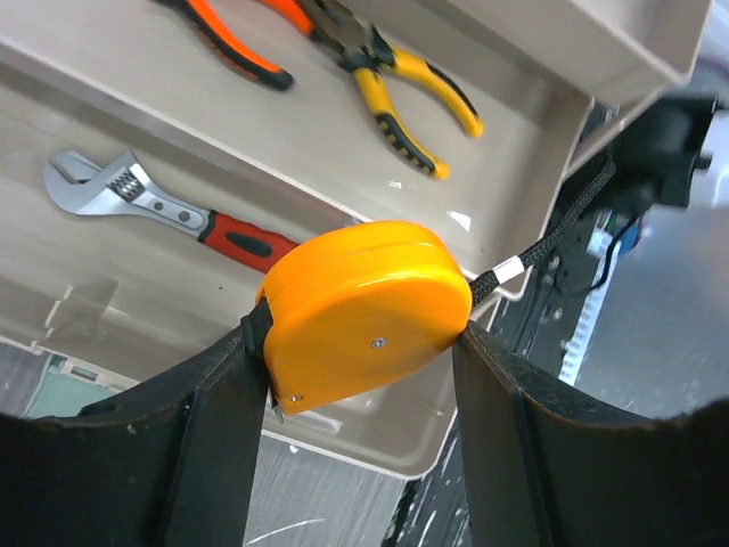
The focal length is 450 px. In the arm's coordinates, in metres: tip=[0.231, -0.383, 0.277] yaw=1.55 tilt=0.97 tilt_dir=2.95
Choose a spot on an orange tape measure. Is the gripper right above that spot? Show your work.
Orange tape measure: pixel (365, 308)
Spot straight below the gripper: (358, 325)
Error right in the picture ≈ -0.010 m
Error up in the picture ≈ 0.006 m
Picture right, in the arm's axes = (cos(yaw), sin(yaw)) = (cos(1.55), sin(1.55)) = (0.021, 1.000)
Picture up, in the arm's axes = (-sin(yaw), cos(yaw)) = (-1.000, 0.021)
Move = error right · picture right + error up · picture up = -0.010 · (0.021, 1.000) + 0.006 · (-1.000, 0.021) = (-0.006, -0.010) m
Target = tip + move = (0.231, -0.383) + (-0.006, -0.010) = (0.225, -0.393) m
Distance to move = √((-0.006)² + (-0.010)²) = 0.012 m
Lined up (within 0.02 m)? 0.012 < 0.02, so yes
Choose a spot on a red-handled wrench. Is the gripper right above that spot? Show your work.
Red-handled wrench: pixel (171, 211)
Spot straight below the gripper: (358, 325)
Error right in the picture ≈ -0.097 m
Error up in the picture ≈ 0.080 m
Picture right, in the arm's axes = (cos(yaw), sin(yaw)) = (cos(1.55), sin(1.55)) = (0.021, 1.000)
Picture up, in the arm's axes = (-sin(yaw), cos(yaw)) = (-1.000, 0.021)
Move = error right · picture right + error up · picture up = -0.097 · (0.021, 1.000) + 0.080 · (-1.000, 0.021) = (-0.082, -0.095) m
Target = tip + move = (0.231, -0.383) + (-0.082, -0.095) = (0.149, -0.478) m
Distance to move = √((-0.082)² + (-0.095)²) = 0.125 m
Lined up (within 0.02 m)? 0.125 ≥ 0.02, so no
